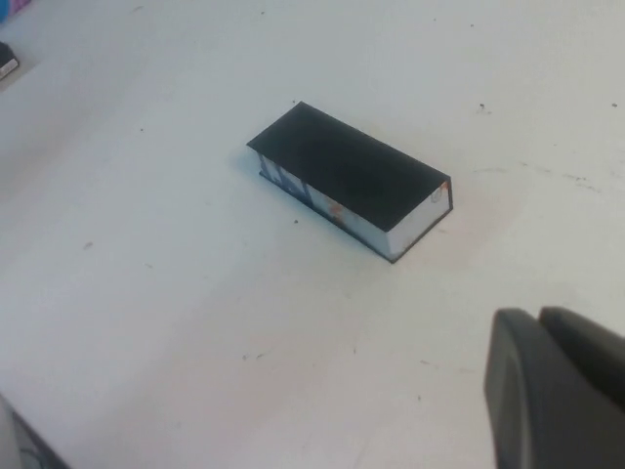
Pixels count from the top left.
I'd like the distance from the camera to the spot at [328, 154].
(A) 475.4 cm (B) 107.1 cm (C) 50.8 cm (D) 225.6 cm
(C)
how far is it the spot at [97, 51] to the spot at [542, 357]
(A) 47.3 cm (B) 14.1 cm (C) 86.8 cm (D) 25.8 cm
(C)
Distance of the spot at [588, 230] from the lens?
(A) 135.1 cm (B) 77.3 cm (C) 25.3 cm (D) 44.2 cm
(D)
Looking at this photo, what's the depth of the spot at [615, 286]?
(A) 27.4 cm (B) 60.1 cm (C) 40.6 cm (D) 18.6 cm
(C)
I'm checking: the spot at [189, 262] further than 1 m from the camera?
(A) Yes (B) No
(B)
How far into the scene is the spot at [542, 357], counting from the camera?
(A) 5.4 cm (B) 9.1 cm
(B)
